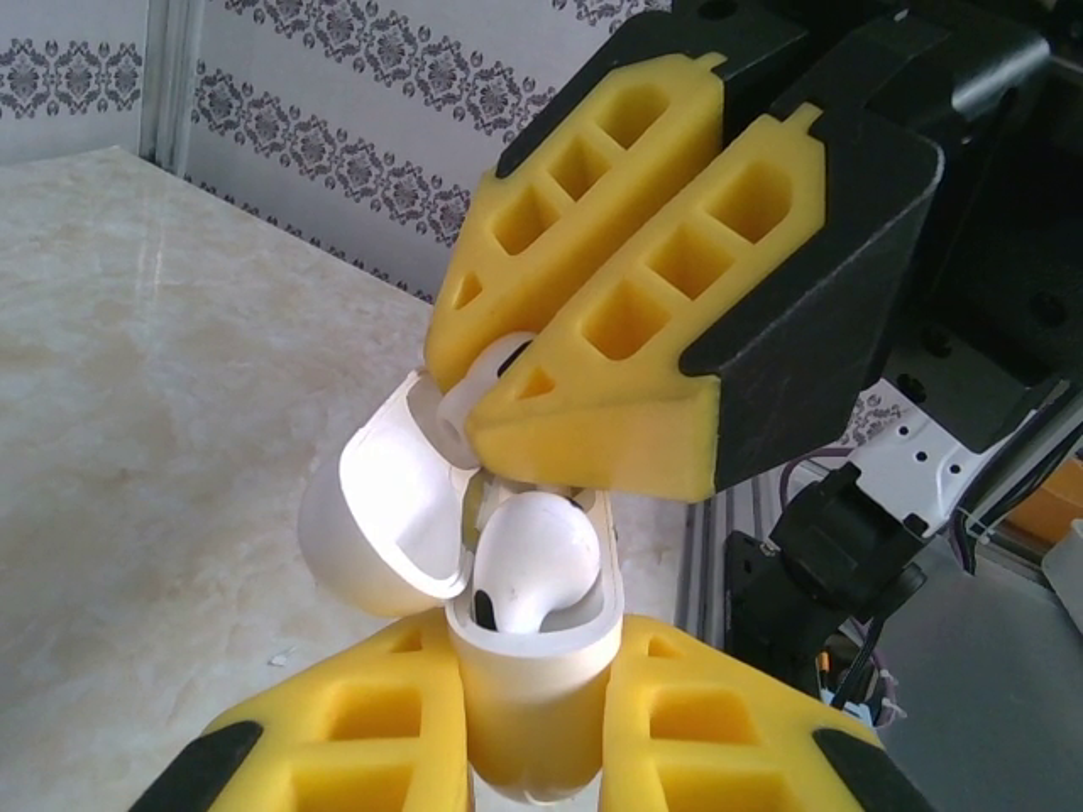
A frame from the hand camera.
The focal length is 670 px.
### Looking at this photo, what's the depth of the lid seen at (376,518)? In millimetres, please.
73 millimetres.

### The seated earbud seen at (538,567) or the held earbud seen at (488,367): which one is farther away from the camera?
The held earbud, I'd say.

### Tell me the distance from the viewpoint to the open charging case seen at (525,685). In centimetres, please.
I'd estimate 7.3 centimetres.

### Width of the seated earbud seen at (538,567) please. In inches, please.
Somewhere near 0.6 inches.

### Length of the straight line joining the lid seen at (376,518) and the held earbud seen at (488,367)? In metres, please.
0.039 metres or so.

